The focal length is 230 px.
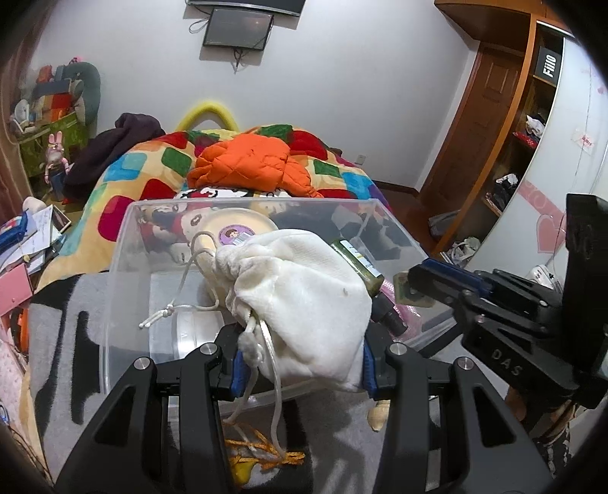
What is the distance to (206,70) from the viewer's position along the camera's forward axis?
1.107 m

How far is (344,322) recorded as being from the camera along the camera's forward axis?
0.078m

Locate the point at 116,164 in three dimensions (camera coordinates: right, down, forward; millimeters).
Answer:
(-572, -244, 505)

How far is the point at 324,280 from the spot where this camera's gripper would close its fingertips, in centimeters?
5.3

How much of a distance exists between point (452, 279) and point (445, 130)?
8.281 ft

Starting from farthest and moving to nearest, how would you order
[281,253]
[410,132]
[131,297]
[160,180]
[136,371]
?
[410,132] > [160,180] > [131,297] > [281,253] > [136,371]

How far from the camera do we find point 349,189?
0.697 metres

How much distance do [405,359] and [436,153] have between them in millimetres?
2606

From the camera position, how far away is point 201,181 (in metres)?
0.393

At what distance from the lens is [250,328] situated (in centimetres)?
7.5

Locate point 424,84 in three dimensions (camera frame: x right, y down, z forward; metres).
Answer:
(1.078, -1.445, 1.524)

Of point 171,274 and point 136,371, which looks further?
point 171,274

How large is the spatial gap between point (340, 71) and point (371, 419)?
6.162ft

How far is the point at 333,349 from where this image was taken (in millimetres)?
73

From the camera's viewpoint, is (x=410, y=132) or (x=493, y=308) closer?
(x=493, y=308)

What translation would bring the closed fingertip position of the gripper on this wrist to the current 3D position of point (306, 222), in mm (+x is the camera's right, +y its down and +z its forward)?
(3, -58, 107)

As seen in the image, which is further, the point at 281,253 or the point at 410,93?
the point at 410,93

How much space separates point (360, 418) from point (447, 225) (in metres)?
1.874

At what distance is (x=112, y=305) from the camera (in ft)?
0.304

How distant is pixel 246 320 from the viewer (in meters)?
0.078

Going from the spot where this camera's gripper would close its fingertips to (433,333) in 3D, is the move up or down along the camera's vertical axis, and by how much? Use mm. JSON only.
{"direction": "down", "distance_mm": 28}

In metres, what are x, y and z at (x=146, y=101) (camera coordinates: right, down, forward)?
(-1.067, -0.973, 1.080)

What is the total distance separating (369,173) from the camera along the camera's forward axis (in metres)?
2.144

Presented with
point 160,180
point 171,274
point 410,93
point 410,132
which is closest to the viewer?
point 171,274

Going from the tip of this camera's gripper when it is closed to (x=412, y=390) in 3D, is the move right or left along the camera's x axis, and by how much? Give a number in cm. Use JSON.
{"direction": "right", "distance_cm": 3.1}

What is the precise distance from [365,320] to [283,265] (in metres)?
0.038

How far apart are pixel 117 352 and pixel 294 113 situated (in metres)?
1.781
